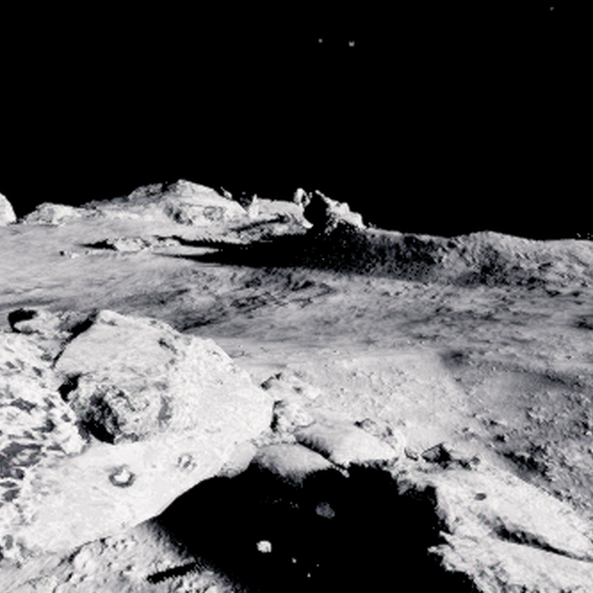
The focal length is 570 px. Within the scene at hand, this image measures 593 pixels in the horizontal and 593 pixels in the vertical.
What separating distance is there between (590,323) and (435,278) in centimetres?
1522

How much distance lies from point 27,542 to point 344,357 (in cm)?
551

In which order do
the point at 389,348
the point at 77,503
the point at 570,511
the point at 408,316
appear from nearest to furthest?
the point at 77,503 < the point at 570,511 < the point at 389,348 < the point at 408,316

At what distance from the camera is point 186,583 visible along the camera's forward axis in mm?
2588

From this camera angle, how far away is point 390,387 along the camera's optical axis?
6.01 meters

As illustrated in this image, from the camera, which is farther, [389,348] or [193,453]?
[389,348]

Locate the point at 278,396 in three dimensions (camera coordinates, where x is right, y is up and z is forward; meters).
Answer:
(-0.11, -0.73, 4.22)

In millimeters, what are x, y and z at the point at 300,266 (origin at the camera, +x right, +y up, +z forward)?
(345, 1682, 32310)

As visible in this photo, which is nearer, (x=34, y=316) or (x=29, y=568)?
(x=29, y=568)

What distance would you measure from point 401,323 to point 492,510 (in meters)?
11.1

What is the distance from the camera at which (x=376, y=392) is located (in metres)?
5.76

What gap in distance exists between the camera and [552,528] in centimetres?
268

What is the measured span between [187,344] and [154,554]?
1.22m

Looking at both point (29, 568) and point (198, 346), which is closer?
point (29, 568)

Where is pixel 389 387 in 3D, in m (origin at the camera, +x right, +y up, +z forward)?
(1.01, -0.97, 6.00)

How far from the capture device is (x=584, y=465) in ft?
13.7

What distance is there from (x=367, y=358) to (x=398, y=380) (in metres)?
0.86

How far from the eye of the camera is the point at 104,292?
26922mm

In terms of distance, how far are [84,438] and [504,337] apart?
8.06 meters

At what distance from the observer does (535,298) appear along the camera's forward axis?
57.8 feet

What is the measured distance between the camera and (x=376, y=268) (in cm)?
2892

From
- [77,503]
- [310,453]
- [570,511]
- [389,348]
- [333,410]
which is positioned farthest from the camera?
[389,348]

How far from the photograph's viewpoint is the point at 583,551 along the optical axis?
260 cm
